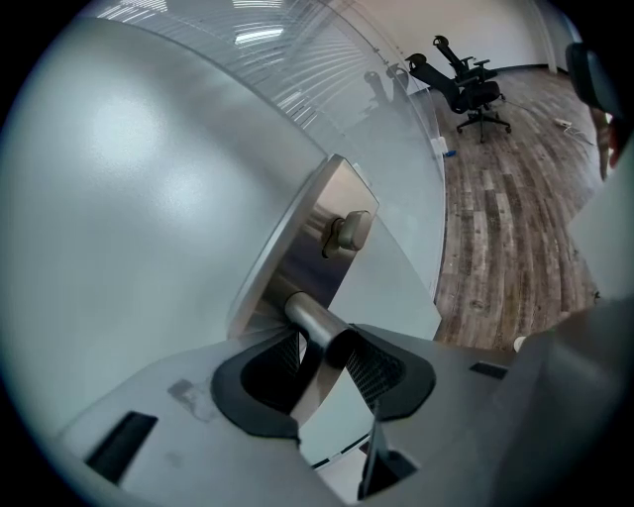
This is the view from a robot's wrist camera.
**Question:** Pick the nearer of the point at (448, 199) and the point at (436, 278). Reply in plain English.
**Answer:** The point at (436, 278).

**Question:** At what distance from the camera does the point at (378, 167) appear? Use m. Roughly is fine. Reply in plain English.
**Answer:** Estimated at 0.39 meters.

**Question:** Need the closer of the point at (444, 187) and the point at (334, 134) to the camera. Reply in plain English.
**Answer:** The point at (334, 134) sits closer.

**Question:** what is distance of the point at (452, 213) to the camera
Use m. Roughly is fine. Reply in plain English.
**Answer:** It's about 0.94 meters away.

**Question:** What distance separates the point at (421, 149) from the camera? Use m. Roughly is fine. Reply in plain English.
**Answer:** It's roughly 0.70 meters from the lens.

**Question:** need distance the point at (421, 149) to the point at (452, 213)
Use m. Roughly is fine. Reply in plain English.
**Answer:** 0.59 meters

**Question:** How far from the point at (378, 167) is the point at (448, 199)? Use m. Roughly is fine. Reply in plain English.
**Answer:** Approximately 1.13 meters.

